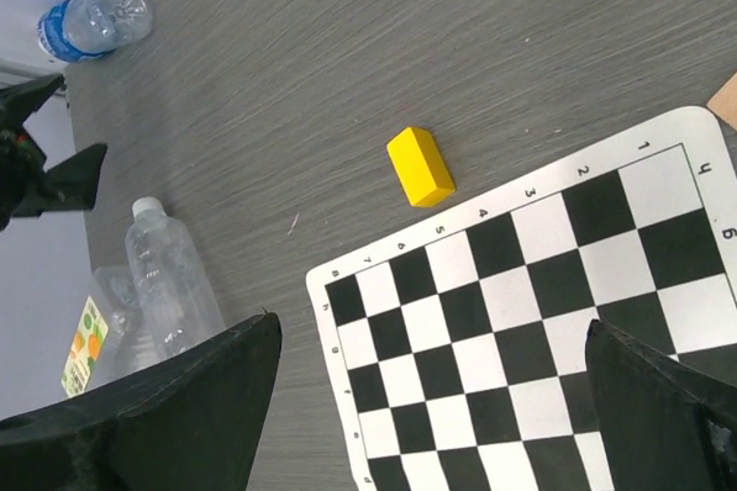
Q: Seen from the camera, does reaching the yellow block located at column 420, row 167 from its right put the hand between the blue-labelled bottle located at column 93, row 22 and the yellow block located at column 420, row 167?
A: No
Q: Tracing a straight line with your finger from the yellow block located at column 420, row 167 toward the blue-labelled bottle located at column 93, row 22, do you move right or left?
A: Left
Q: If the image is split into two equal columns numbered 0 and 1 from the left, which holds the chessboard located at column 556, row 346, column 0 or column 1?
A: Column 1
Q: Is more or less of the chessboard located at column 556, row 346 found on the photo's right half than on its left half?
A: More
